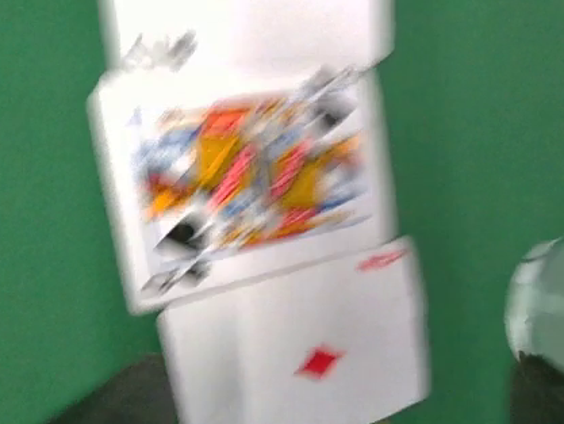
Verify: TCP axis passes within 20 mm of the top card @ x=238, y=178.
No
Along the tool's pointing axis, how far past the tip is the top card @ x=238, y=178? Use millimetres.
71
